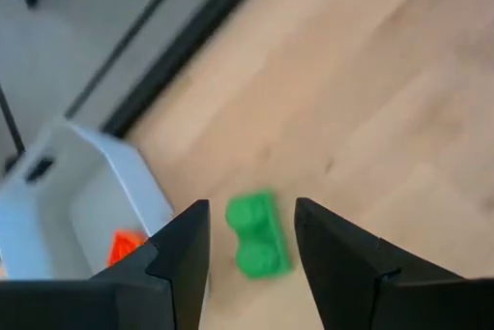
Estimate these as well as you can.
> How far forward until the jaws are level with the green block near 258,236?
0.095 meters
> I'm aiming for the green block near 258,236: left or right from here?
Right
